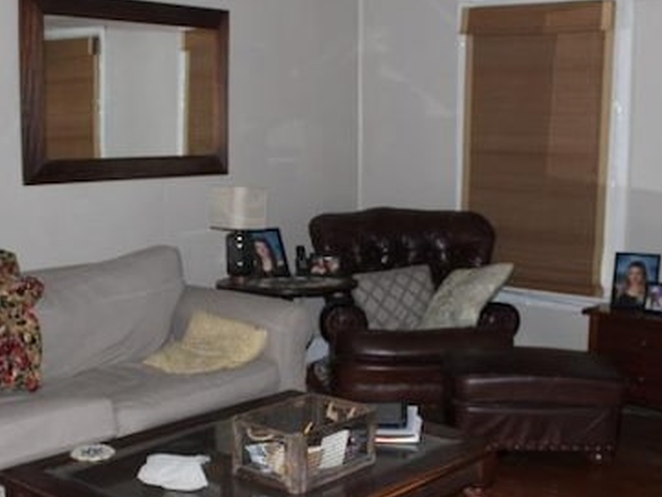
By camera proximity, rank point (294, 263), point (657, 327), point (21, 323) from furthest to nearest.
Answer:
point (294, 263) > point (657, 327) > point (21, 323)

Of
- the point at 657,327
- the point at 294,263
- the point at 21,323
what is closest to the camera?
the point at 21,323

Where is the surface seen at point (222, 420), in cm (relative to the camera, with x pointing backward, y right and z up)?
(-348, -38, -60)

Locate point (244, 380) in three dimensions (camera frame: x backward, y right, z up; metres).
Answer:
(-4.27, -0.37, -0.57)

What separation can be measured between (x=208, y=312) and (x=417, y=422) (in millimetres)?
1588

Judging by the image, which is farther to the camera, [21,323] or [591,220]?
[591,220]

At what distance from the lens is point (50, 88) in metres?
4.66

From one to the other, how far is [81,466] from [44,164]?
198 centimetres

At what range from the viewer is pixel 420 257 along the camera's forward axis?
578 cm

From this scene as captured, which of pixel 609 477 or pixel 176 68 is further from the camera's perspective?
pixel 176 68

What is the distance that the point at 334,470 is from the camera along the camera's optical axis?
2.98m

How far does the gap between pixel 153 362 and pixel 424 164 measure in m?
2.50

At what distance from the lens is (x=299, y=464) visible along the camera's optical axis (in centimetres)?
283

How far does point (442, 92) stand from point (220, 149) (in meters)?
1.47

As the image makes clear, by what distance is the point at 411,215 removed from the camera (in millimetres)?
5857

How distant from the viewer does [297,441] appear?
2.84 m

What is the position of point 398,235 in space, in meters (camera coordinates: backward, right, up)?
(-5.80, 0.39, 0.07)

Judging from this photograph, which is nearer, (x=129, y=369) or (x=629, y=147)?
(x=129, y=369)

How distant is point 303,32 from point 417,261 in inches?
60.0

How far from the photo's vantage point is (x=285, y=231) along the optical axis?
6038 millimetres

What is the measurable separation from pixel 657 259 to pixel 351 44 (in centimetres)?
235

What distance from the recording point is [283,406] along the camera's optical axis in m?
3.33

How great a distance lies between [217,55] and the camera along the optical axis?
5469 millimetres
